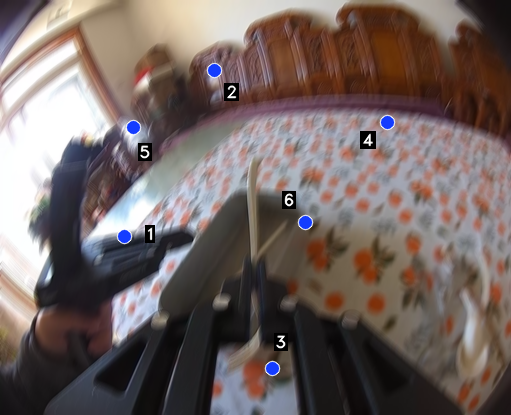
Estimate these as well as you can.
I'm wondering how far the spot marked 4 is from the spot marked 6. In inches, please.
Approx. 17.0in
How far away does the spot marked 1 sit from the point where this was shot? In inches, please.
Approx. 7.3in
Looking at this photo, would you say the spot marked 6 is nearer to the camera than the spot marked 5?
Yes
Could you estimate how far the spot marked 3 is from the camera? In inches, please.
Approx. 6.4in
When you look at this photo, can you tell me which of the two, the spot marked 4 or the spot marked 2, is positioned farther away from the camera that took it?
The spot marked 2
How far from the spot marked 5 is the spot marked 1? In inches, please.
Approx. 76.6in
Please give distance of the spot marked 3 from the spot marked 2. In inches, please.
Approx. 75.2in
